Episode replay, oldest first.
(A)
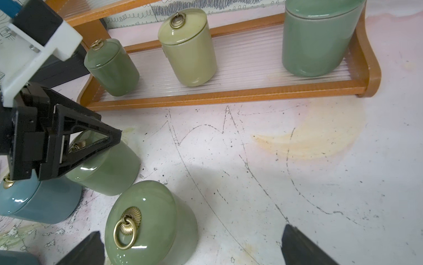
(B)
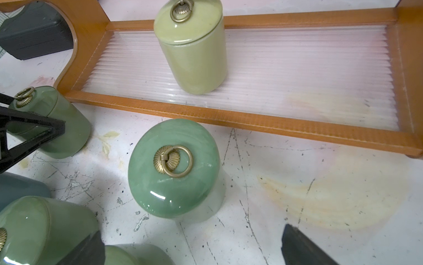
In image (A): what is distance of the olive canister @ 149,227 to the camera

15.4 cm

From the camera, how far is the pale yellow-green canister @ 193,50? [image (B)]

19.9 cm

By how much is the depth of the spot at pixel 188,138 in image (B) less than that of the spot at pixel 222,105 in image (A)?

16.4 cm

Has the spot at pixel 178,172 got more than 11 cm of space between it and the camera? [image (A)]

yes

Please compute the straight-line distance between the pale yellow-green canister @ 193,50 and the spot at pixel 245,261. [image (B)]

20.7 cm

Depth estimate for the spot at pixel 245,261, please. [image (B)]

18.9 cm

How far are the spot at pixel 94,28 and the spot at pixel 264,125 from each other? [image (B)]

36.1 cm

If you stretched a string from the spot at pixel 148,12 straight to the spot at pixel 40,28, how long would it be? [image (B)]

22.6 cm

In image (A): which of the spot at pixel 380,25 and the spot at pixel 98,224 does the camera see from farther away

the spot at pixel 380,25

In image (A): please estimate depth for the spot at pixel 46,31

15.3 cm

